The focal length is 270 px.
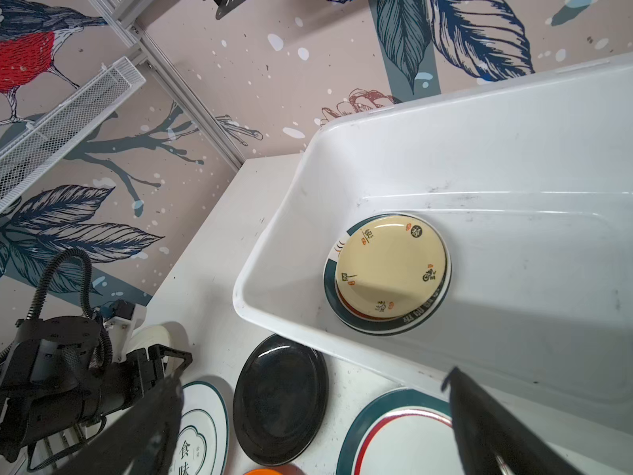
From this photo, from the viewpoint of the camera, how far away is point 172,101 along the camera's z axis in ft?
2.381

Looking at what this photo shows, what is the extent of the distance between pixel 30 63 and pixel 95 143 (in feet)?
0.519

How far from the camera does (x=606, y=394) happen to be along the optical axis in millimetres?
235

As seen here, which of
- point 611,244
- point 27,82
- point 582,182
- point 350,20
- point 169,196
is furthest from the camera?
point 169,196

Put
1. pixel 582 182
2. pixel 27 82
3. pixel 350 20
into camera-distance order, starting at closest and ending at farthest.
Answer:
pixel 582 182 < pixel 350 20 < pixel 27 82

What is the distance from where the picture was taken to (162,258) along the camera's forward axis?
0.749 meters

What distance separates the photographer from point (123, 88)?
569mm

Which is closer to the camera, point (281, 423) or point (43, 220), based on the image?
point (281, 423)

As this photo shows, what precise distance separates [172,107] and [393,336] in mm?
774

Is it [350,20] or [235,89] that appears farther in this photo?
[235,89]

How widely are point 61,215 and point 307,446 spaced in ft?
2.181

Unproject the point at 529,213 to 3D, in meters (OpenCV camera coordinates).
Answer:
(0.279, -0.030, 0.346)

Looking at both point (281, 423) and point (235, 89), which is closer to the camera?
point (281, 423)

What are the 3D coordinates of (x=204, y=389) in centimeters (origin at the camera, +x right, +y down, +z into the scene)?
(-17.7, 22.4, 42.4)

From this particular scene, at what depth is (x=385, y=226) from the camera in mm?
417

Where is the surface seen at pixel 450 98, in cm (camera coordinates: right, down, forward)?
(16.3, -15.8, 32.1)

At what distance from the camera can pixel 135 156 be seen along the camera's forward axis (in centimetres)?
67.5

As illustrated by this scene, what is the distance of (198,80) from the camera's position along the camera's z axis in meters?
0.697

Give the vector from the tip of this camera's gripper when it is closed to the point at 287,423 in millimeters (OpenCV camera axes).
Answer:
(-37, 174, 249)

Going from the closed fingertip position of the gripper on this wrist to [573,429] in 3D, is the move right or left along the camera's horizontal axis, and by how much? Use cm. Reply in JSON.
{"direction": "right", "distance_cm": 13.3}

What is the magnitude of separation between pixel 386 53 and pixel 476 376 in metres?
0.471

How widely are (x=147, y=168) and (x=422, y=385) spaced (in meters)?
0.776

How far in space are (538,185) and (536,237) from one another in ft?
0.223

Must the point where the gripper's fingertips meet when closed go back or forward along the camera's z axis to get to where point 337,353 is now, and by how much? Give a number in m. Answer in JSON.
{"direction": "forward", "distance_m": 0.122}

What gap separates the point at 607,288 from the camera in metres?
0.271

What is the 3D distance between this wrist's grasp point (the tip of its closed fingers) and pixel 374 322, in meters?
0.265

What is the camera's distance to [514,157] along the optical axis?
0.335 meters
